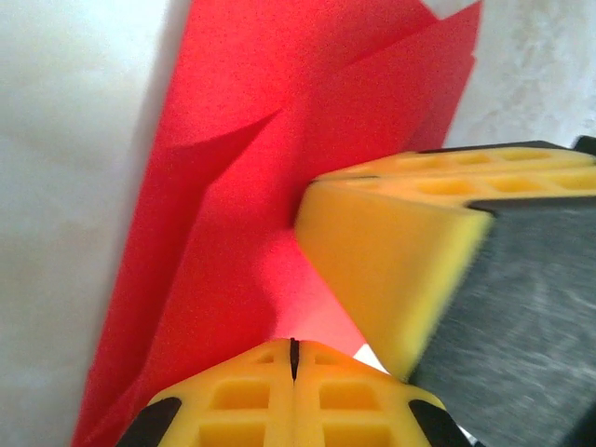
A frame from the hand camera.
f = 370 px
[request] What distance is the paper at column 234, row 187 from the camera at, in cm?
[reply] 7.6 centimeters
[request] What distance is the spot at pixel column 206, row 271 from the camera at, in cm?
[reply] 7.8 centimeters
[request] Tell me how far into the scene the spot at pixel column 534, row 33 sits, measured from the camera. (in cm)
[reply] 13.4 centimeters
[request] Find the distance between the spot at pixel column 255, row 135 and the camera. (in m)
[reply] 0.075 meters
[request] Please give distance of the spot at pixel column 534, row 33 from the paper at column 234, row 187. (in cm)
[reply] 13.3 centimeters
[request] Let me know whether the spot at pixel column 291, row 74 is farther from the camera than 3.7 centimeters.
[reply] yep
